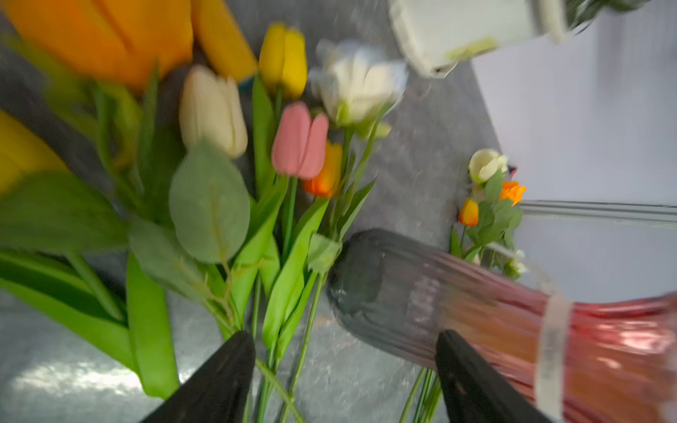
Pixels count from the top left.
What's the left-right and up-down distance between where the gripper is pointing and the orange tulip located at (323,185)? Answer in a sentence.
Aiming the tool tip at the orange tulip located at (323,185) without moving forward requires 14 mm left and 20 mm up.
Advance the TCP 70 mm along its approach direction: would it remain short of the orange tulip located at (323,185)?
Yes.
